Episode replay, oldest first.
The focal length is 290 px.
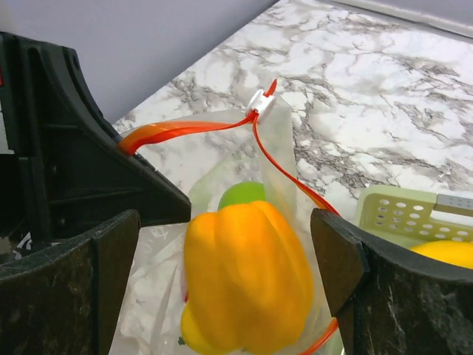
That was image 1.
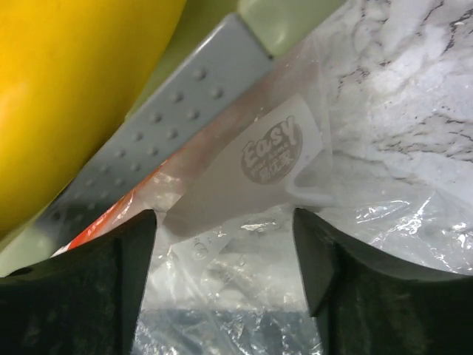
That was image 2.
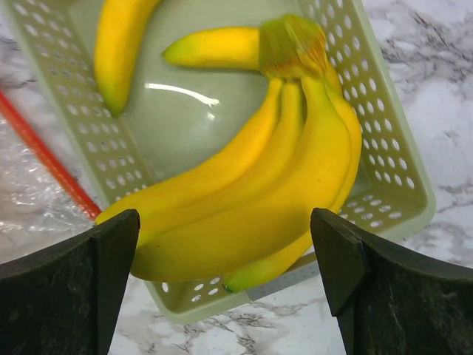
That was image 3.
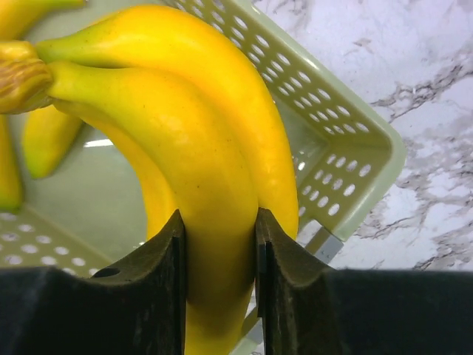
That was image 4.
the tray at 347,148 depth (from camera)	21 cm
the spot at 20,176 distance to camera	23 cm
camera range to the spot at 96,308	5 cm
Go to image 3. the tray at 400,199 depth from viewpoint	23 cm
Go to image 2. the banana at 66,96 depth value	6 cm
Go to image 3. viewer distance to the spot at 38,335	7 cm
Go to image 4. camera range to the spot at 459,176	26 cm
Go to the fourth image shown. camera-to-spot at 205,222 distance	12 cm
